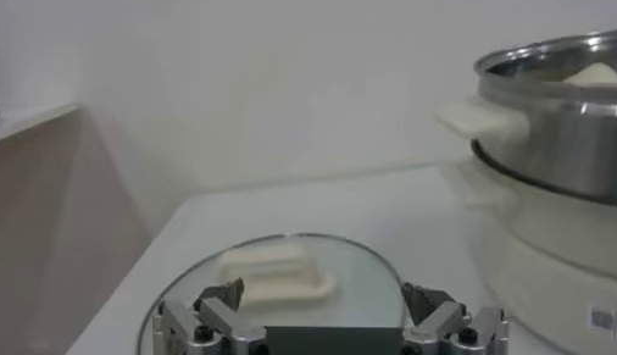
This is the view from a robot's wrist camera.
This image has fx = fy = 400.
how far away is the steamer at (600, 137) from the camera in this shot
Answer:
Its depth is about 23.9 centimetres.
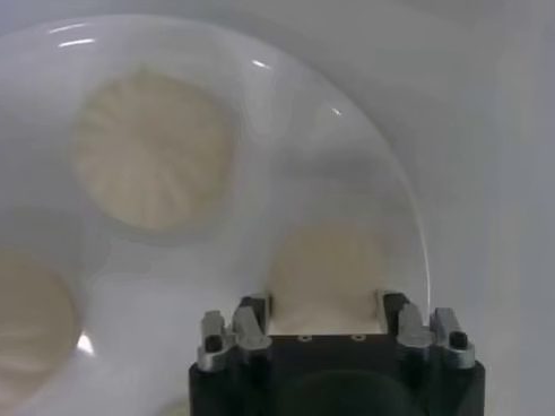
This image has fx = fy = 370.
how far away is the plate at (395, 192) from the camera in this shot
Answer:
Its depth is about 24.1 centimetres.
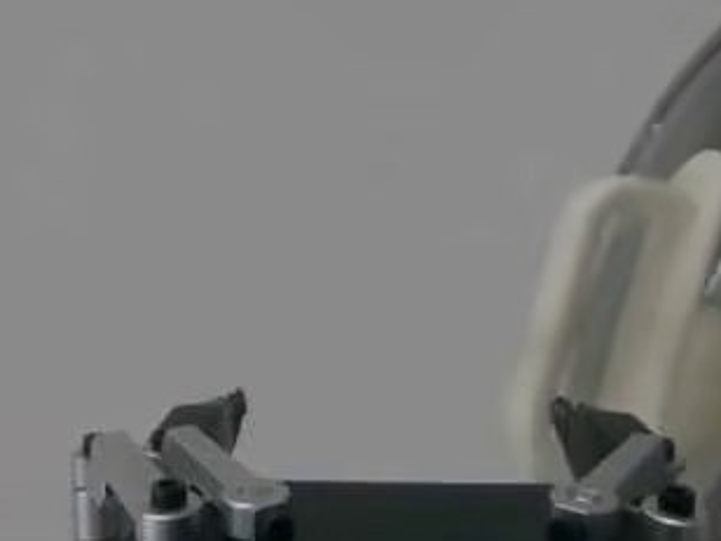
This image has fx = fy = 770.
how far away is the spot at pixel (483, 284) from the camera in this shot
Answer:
Its depth is about 61.5 centimetres.
